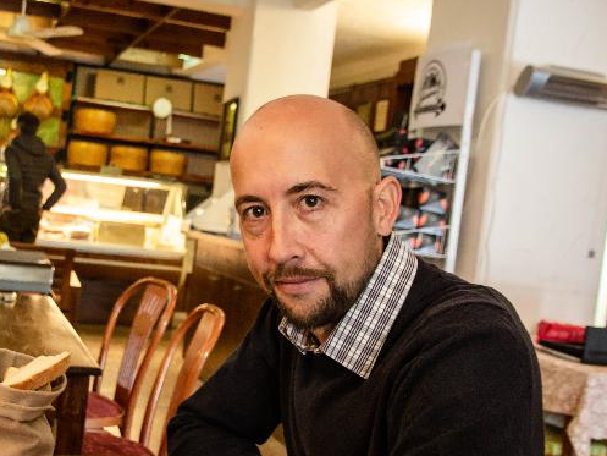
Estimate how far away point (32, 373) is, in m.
1.213
